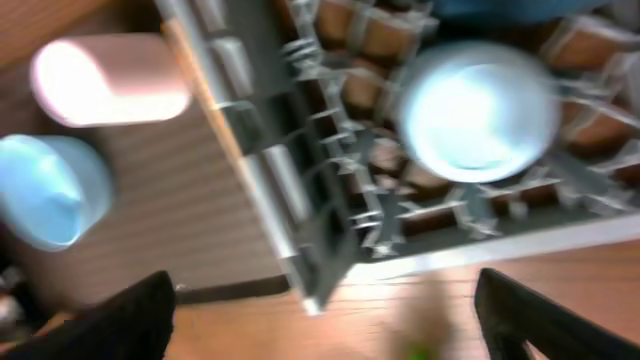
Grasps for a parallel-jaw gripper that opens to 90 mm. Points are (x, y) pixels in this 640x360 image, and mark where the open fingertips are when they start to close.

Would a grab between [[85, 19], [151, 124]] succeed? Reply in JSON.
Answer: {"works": true}

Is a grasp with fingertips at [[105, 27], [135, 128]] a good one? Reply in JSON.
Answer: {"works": true}

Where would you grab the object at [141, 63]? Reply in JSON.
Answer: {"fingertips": [[96, 22], [126, 135]]}

